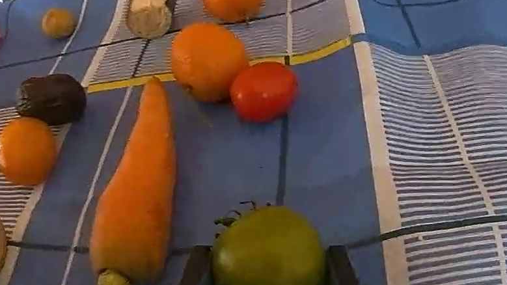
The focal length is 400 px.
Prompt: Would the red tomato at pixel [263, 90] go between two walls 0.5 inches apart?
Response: no

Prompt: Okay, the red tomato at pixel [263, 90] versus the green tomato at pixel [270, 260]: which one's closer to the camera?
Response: green tomato

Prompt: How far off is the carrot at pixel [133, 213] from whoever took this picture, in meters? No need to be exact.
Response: 0.14

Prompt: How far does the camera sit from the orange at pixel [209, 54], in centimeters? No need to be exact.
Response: 18

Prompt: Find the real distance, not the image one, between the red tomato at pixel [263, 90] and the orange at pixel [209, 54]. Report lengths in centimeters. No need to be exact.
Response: 3

